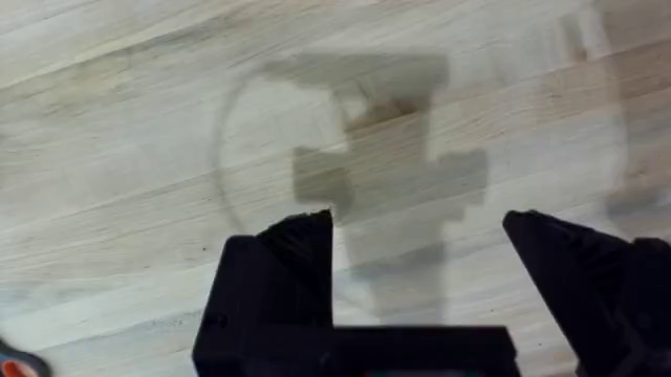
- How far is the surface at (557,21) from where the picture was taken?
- That's 35.1 centimetres.
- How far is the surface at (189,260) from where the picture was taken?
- That's 41.2 centimetres.
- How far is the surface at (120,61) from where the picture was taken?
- That's 37.1 centimetres.
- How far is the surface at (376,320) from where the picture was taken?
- That's 42.0 centimetres.
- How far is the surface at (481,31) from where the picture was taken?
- That's 35.5 centimetres.
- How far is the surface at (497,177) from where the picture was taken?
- That's 38.4 centimetres.
